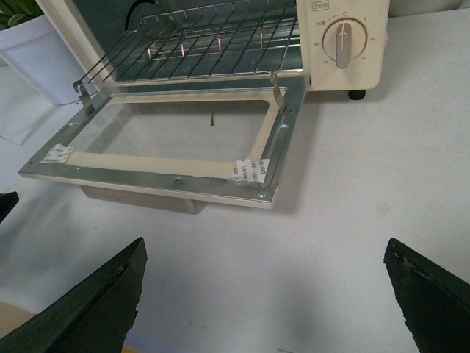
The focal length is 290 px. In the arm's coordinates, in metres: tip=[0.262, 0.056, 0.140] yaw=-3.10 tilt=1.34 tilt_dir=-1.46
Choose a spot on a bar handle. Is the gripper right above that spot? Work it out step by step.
Bar handle: pixel (140, 201)
Where the gripper would land: (297, 351)
Gap right in the picture ≈ -0.133 m
Gap up in the picture ≈ 0.138 m
Picture right, in the arm's axes = (cos(yaw), sin(yaw)) = (cos(-3.10), sin(-3.10)) = (-0.999, -0.042)
Picture up, in the arm's axes = (-sin(yaw), cos(yaw)) = (0.042, -0.999)
Move = gap right × picture right + gap up × picture up = -0.133 × (-0.999, -0.042) + 0.138 × (0.042, -0.999) = (0.139, -0.132) m
New position = tip + move = (0.262, 0.056) + (0.139, -0.132) = (0.401, -0.076) m
Length of the move = √(0.139² + (-0.132)²) = 0.192 m
Lined up (within 0.02 m)? 0.192 ≥ 0.02, so no
